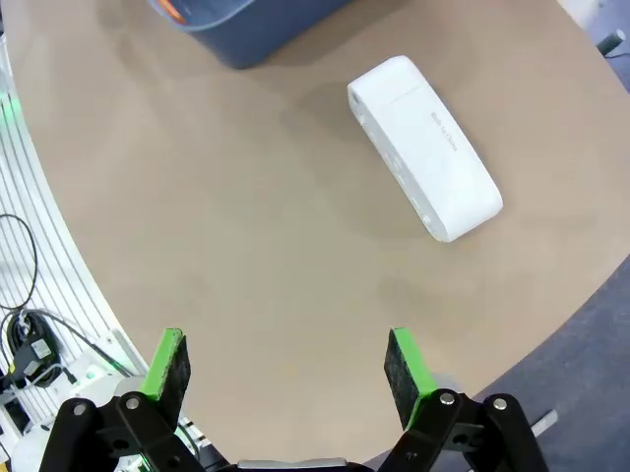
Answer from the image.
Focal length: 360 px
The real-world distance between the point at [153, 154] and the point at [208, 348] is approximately 0.195 m.
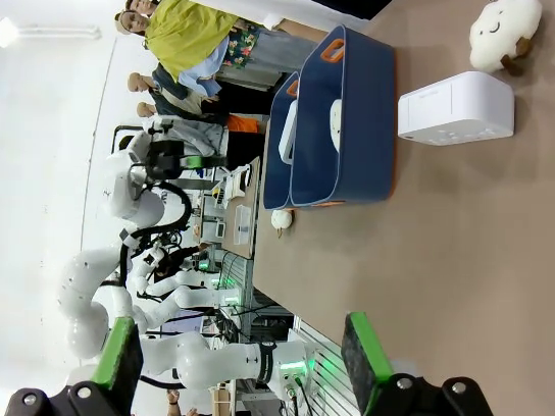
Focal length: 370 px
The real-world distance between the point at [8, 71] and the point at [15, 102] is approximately 0.518 m.
